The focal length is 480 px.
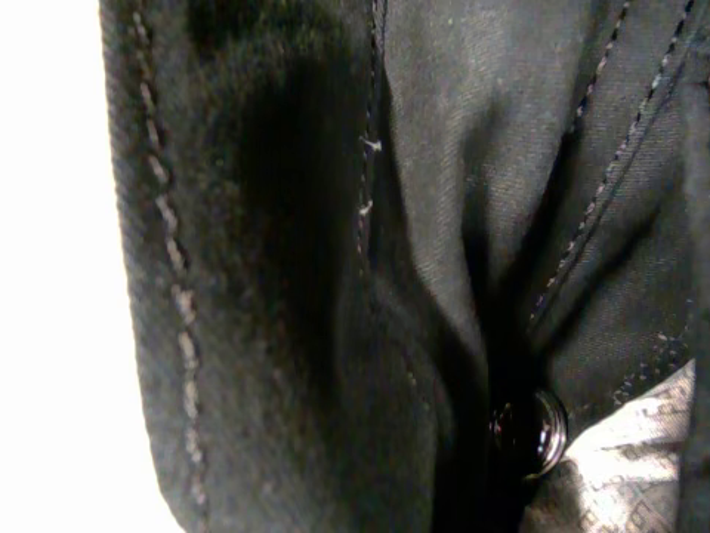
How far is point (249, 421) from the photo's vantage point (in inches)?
2.27

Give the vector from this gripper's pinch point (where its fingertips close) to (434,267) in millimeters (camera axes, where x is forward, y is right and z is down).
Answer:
(2, 10, -34)

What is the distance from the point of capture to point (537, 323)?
0.364 feet

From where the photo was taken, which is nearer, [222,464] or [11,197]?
[222,464]

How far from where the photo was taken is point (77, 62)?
9.8 cm

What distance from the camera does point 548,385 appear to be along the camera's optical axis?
0.353 feet

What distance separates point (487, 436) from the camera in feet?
0.324

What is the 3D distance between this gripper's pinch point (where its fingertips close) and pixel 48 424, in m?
0.069

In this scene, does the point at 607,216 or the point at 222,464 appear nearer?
the point at 222,464

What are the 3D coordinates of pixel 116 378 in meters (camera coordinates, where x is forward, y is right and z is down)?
(0.100, -0.048, 0.022)

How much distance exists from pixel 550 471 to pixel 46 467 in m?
0.105

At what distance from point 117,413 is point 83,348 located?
0.58 inches

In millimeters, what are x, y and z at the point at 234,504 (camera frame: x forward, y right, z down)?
(56, -14, 27)

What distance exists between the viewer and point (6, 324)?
0.102 metres

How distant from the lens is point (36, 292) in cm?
10.1

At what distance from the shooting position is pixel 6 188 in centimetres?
10.1

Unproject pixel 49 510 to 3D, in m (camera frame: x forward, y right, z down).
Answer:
(0.102, -0.062, 0.050)

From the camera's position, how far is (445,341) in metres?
0.097

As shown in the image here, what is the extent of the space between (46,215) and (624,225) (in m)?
0.124

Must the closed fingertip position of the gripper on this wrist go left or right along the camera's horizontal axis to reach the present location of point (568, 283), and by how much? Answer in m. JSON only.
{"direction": "right", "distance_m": 0.044}

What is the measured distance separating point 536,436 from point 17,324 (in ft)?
0.366
